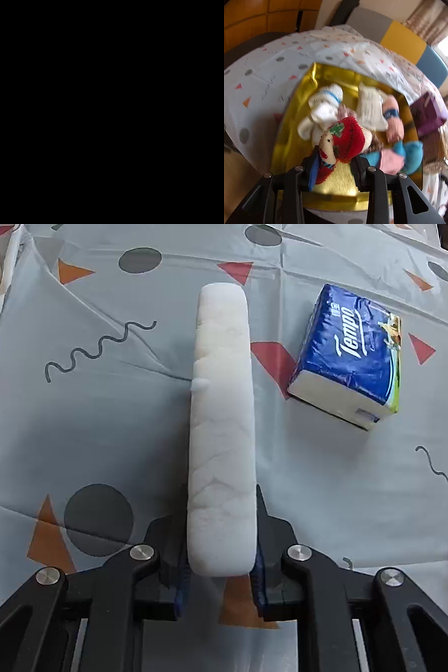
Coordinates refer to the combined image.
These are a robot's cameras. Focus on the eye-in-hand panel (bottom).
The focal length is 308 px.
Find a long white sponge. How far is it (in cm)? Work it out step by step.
Location: (221, 412)
Edges: (189, 429), (255, 429)
Size in the image = 255 − 189 = 66 px
Physical size ≈ 1.9 cm
Distance from the camera = focal length × physical size ÷ size in the image = 308 × 1.9 ÷ 66 = 8.9 cm
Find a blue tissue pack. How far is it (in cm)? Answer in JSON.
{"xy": [352, 356], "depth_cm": 13.7}
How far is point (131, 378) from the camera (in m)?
0.152
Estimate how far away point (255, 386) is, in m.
0.156
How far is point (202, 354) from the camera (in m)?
0.095
